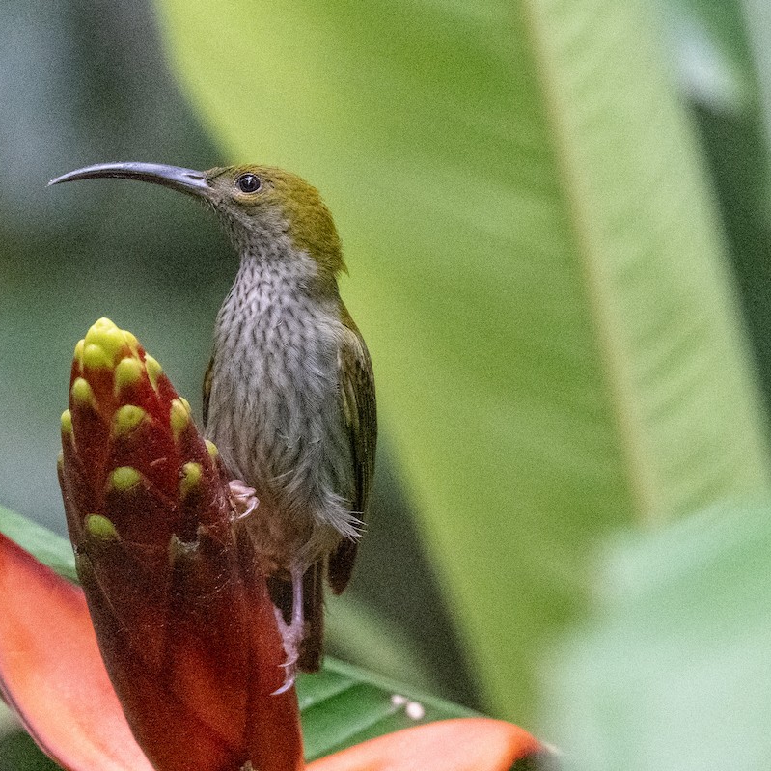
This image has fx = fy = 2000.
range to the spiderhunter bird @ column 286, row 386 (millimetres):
449
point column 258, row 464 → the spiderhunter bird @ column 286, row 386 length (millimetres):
19
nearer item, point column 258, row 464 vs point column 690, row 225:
point column 258, row 464
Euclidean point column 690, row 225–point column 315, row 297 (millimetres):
131
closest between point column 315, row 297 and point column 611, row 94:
point column 315, row 297
